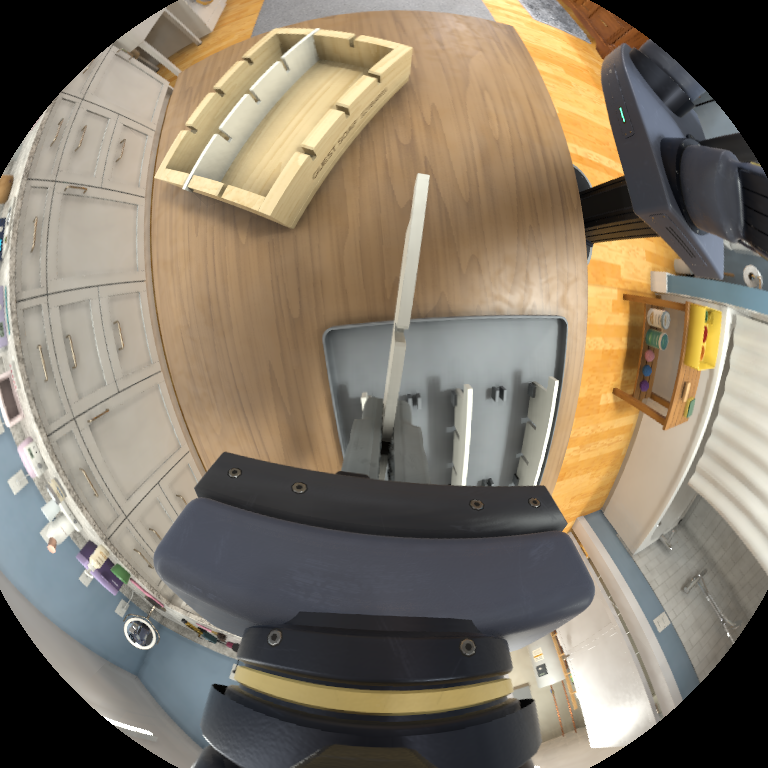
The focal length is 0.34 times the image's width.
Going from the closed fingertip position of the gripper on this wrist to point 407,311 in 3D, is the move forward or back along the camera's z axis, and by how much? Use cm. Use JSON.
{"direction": "back", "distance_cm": 5.9}

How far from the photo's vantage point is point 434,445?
0.316 meters

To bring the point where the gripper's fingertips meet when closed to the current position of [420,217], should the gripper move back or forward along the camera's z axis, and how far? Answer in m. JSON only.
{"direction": "back", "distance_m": 0.074}

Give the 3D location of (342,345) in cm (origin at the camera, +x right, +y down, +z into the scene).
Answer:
(-4.4, -4.1, 27.5)

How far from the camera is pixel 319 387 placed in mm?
296

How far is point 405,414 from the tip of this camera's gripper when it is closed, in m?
0.024

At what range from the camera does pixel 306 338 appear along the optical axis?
0.277 meters

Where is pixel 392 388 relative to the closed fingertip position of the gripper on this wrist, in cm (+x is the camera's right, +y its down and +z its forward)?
(0.2, -1.6, -4.6)

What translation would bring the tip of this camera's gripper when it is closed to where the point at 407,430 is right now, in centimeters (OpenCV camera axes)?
(1.0, 0.4, -3.7)

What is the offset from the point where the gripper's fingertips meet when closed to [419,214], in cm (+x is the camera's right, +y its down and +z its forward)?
(1.3, -8.5, -7.4)

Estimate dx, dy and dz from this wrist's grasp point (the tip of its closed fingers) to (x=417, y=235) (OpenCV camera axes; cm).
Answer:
(1.2, -7.7, -7.1)

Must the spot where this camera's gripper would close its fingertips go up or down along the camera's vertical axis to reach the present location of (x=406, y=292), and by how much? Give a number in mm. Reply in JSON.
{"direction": "up", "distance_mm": 55}

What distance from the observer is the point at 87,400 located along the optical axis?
1.764 ft

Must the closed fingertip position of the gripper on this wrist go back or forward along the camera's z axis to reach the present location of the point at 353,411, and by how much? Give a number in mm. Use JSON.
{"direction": "forward", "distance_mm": 139}

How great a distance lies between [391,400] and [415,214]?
81 millimetres

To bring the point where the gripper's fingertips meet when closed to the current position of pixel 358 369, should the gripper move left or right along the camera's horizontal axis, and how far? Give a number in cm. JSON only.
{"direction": "left", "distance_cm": 2.9}

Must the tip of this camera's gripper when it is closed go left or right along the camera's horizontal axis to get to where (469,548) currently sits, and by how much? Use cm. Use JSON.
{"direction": "right", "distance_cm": 1.9}

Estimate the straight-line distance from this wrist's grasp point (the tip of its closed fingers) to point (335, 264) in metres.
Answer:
0.174
